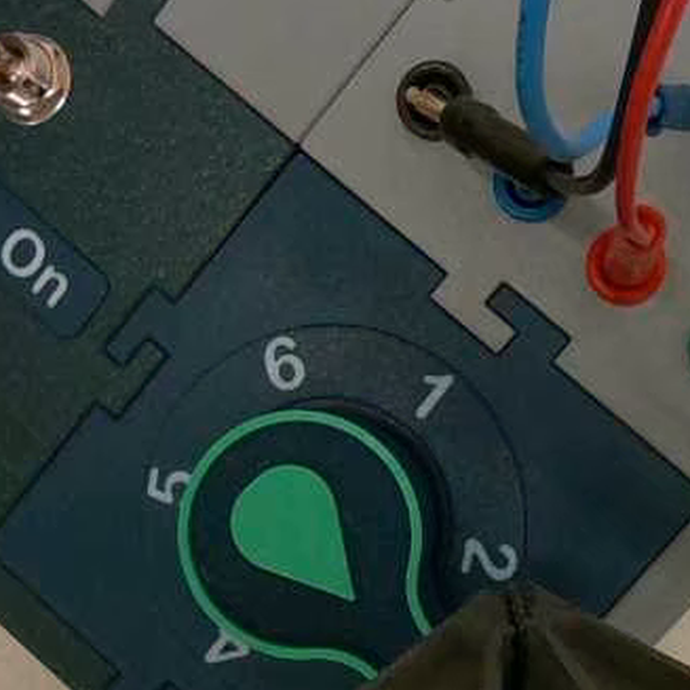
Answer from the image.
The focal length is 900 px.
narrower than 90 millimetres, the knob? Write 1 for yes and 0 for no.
1

